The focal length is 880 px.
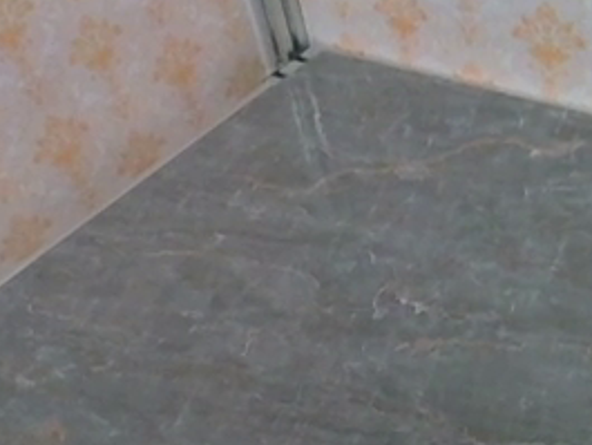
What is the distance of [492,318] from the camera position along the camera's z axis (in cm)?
54.1

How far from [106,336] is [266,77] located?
1.329ft

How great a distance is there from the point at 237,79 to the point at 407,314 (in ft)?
1.383

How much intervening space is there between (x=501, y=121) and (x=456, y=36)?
0.106 m

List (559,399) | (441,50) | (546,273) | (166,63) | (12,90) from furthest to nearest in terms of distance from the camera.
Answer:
(166,63) > (441,50) > (12,90) > (546,273) > (559,399)

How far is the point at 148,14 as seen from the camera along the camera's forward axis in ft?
2.650

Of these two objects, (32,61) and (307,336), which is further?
(32,61)

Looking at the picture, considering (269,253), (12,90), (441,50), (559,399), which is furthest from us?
(441,50)

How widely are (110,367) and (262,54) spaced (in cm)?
43.8

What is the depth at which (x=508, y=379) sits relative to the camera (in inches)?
19.80

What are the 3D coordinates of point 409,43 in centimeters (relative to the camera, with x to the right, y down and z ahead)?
(9.7, -15.7, 80.8)

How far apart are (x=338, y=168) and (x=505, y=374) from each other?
0.246m

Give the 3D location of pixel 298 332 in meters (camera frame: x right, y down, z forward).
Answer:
(0.000, 0.071, 0.569)

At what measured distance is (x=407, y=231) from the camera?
62.1 centimetres

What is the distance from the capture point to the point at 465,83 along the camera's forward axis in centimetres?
75.1

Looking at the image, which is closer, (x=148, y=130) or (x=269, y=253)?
(x=269, y=253)

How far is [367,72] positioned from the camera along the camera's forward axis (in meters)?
0.805

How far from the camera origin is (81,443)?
53.3cm

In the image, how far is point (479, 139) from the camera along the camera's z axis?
68.4cm

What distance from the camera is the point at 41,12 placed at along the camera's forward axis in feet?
2.401

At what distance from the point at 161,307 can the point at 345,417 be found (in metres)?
0.176

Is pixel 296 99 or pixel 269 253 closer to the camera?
pixel 269 253

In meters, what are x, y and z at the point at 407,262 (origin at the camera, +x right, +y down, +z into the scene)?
(0.072, 0.027, 0.596)
